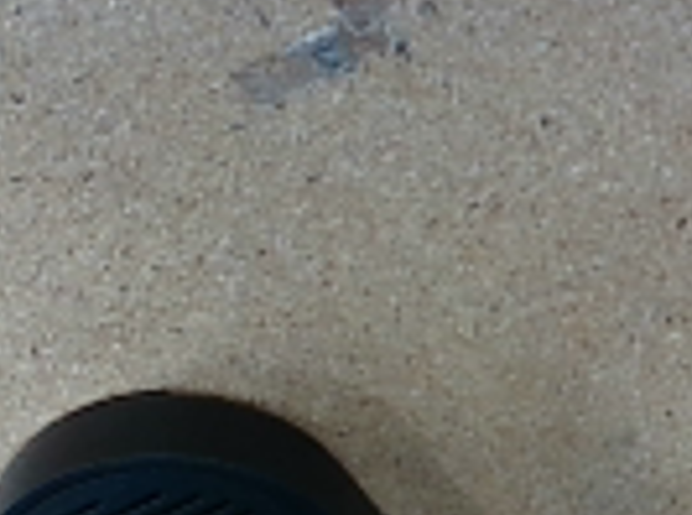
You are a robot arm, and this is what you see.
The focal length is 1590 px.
In this picture, how far from the camera is point column 387, row 39? Answer in a sentence.
Answer: It's 40.4 centimeters away.
I'd like to know the distance between point column 502, row 65 and point column 325, row 423. Tell me briefly.
Answer: Around 12.7 centimeters, point to point.
How far does point column 325, row 423 lie from the point of view of this shot? Answer in a sentence.
Answer: I'd estimate 47.3 centimeters.
Give the depth of point column 65, row 309 relative to the camera. Answer in a sentence.
Answer: I'd estimate 45.1 centimeters.
depth from camera for point column 439, row 33
Tell me briefly.
Answer: About 40.3 centimeters.
What depth would a depth sensor at the camera report for point column 361, row 486? Answer in a sentence.
Answer: Point column 361, row 486 sits about 48.5 centimeters away.
Could you tell me how far apart point column 387, row 39 and point column 361, row 486 really are? Tell me briefly.
Answer: About 14.9 centimeters, straight-line.
Depth reading at point column 528, row 28? Answer in a sentence.
Answer: Point column 528, row 28 sits about 40.2 centimeters away.
